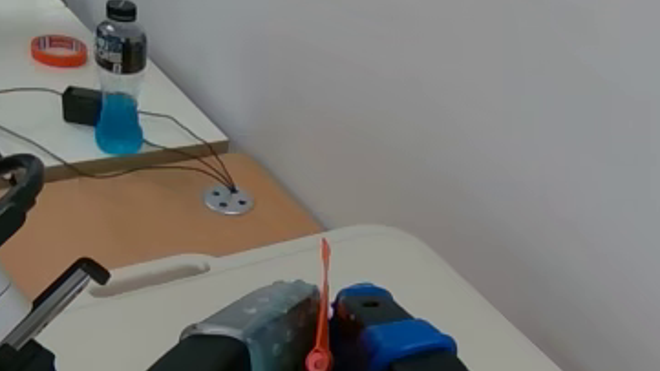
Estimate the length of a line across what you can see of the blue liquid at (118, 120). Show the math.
True span ≈ 8.9 cm
Edge pixels: (118, 94), (118, 154)
Apparent span = 154 - 94 = 60 px
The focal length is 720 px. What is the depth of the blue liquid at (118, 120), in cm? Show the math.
Distance = focal length × true span / apparent span = 720 × 8.9 / 60 = 106.8 cm
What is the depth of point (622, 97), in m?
0.667
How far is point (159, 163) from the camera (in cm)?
110.7
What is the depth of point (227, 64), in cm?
114.1
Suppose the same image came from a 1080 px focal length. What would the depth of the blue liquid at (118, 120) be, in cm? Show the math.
Distance = focal length × true span / apparent span = 1080 × 8.9 / 60 = 160.2 cm
